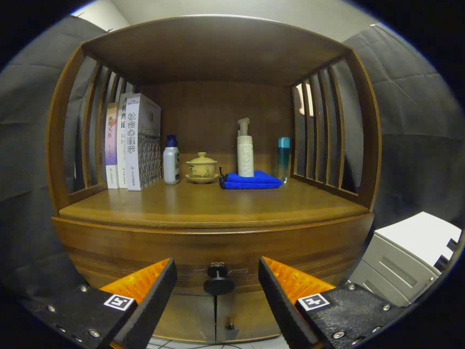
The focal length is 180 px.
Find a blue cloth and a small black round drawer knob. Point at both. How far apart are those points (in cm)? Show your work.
Blue cloth: pixel (261, 181), depth ≈ 38.9 cm
Small black round drawer knob: pixel (218, 286), depth ≈ 18.2 cm
Offset in the image plane ≈ 18.2 cm
Depth offset = 38.9 - 18.2 = 20.7 cm
Distance = √(offset in the image plane² + depth offset²) = √(18.2² + 20.7²) = 27.6 cm
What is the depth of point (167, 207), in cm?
27.2
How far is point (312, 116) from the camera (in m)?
0.40
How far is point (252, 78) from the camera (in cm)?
44.1
